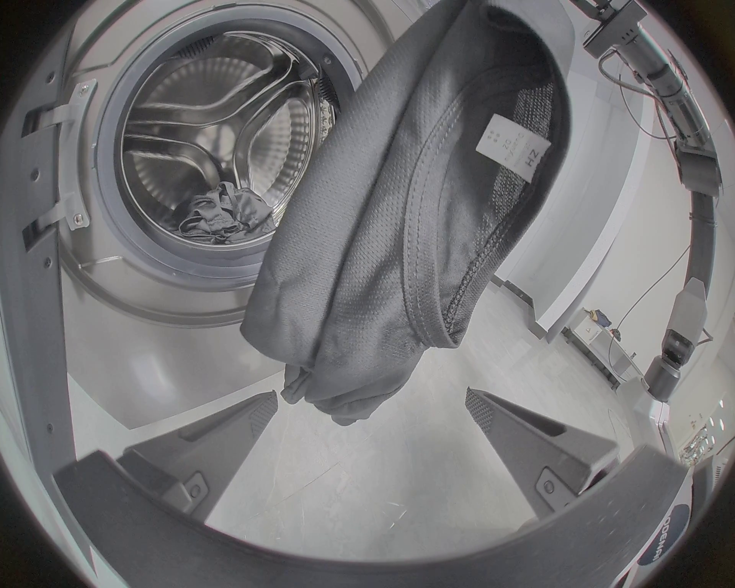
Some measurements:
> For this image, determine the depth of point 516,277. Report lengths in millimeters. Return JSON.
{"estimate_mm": 2056}
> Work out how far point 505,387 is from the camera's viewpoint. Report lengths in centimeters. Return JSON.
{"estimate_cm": 71.8}
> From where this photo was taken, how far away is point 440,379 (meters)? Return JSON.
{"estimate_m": 0.651}
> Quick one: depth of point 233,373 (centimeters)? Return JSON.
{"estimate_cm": 33.0}
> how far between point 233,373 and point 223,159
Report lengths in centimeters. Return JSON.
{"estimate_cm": 45.0}
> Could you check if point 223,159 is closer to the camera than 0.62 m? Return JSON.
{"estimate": true}
